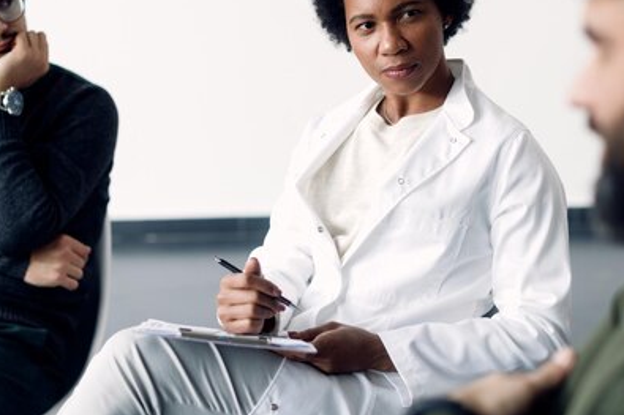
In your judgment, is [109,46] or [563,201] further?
[109,46]

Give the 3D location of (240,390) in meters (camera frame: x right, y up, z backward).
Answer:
(-0.13, -0.32, -2.08)

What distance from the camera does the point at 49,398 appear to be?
249 centimetres

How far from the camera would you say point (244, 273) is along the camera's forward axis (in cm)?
223

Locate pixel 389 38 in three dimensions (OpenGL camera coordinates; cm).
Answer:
(16, 35, -242)

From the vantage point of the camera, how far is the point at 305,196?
99.5 inches

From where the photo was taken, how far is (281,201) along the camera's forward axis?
260cm

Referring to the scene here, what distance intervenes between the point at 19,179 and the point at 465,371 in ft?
3.51

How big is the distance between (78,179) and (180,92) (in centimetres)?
472

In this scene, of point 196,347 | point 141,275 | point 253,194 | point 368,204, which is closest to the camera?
point 196,347

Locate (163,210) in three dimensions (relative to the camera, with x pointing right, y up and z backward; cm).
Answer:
(-94, -2, -744)

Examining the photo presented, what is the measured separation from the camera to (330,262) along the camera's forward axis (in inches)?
93.5

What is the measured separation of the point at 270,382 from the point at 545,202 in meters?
0.61

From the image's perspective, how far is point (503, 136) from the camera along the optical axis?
7.46 feet

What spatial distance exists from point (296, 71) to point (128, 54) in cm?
105

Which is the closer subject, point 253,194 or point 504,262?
point 504,262

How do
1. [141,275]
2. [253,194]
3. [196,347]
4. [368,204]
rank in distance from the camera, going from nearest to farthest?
[196,347], [368,204], [141,275], [253,194]

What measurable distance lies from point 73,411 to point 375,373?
541mm

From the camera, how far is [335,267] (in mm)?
2361

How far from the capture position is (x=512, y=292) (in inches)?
85.5

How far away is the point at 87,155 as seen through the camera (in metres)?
2.66

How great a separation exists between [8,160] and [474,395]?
1.59m
